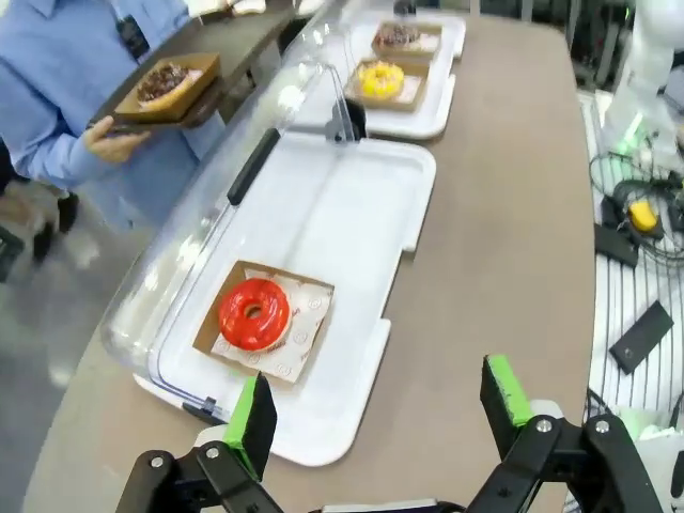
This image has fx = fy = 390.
1. From this photo, how wide is the red donut located at (x=254, y=309) in meters?
0.088
2. what's the real distance the red donut located at (x=254, y=309) to the cardboard box located at (x=310, y=296)
In meters, please.
0.071
